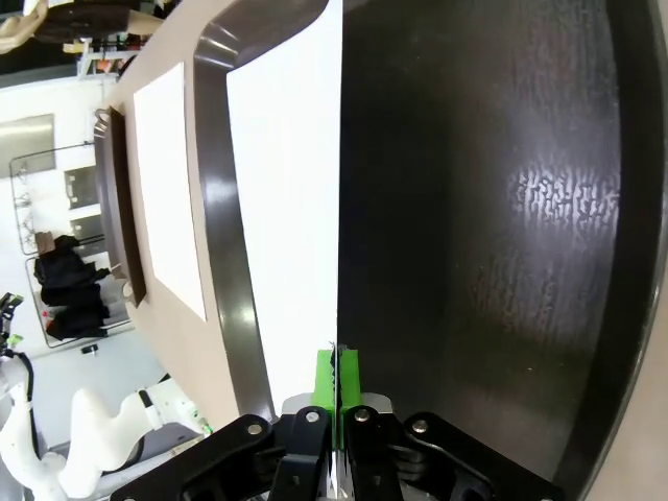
From the camera, how far is the sheet at (286, 210)?
a: 24.2 centimeters
b: 40.1 centimeters
c: 8.8 centimeters
d: 14.6 centimeters
-> a
From the camera, how far is the spot at (480, 309)?
a: 1.6 centimeters
b: 15.4 centimeters
c: 7.3 centimeters
d: 3.4 centimeters
-> b
From the camera, how far is the spot at (212, 22)?
a: 22.1 centimeters
b: 10.3 centimeters
-> a
From the camera, how far is the tray floor at (491, 210)?
a: 6.8 centimeters
b: 20.1 centimeters
c: 14.0 centimeters
d: 9.8 centimeters
-> c
From the camera, how far is the spot at (44, 282)?
a: 204.7 centimeters
b: 320.3 centimeters
-> b
